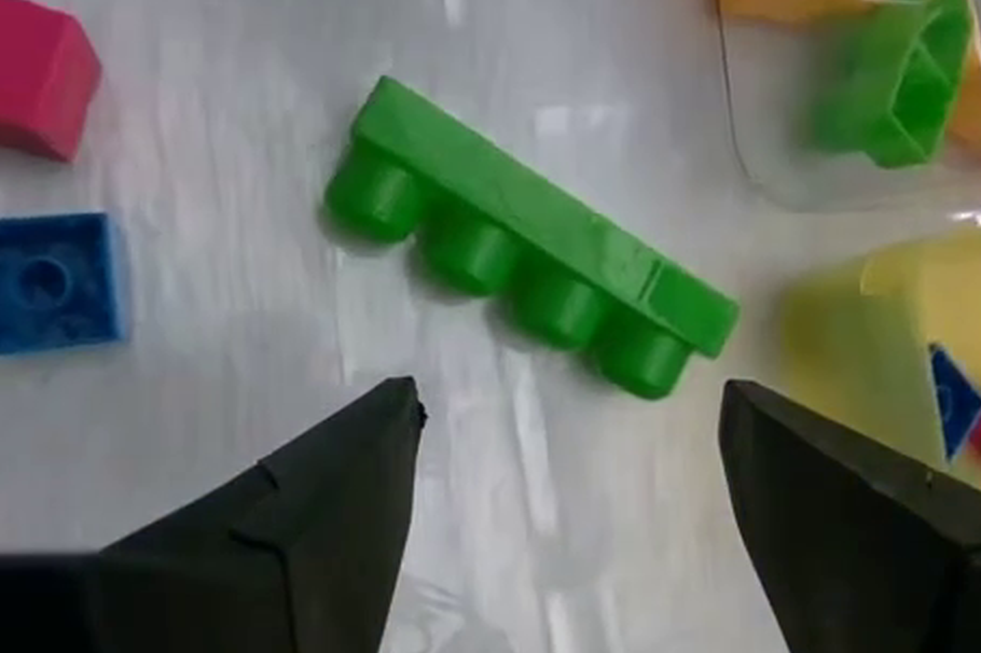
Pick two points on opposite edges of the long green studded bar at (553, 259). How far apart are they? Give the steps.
True span ≈ 12.5 cm
Endpoints: (350, 143), (719, 354)
Apparent span = √((719 − 350)² + (354 − 143)²) = 425 px
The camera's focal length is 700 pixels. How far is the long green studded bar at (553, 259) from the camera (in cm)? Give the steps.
Distance from the camera = focal length × true span ÷ apparent span = 700 × 12.5 ÷ 425 = 20.6 cm
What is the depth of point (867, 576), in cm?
7.4
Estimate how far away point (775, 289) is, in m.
0.262
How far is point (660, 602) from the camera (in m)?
0.237
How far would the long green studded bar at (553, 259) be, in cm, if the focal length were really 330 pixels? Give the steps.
Distance from the camera = focal length × true span ÷ apparent span = 330 × 12.5 ÷ 425 = 9.7 cm
